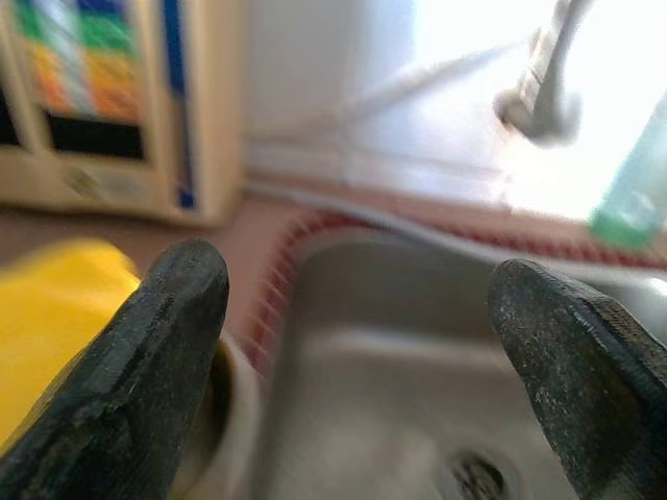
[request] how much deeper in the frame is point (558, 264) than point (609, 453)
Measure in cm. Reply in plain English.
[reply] Around 35.8 centimetres, I think.
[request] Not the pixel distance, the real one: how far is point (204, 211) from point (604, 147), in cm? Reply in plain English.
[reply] Best guess: 42.4 centimetres.
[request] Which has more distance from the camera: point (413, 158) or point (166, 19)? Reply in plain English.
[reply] It's point (413, 158).
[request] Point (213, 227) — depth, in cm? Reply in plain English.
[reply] Looks like 36.8 centimetres.
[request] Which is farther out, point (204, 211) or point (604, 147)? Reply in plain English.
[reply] Point (604, 147) is farther.
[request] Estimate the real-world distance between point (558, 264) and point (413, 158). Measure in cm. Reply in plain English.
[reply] roughly 19.1 centimetres
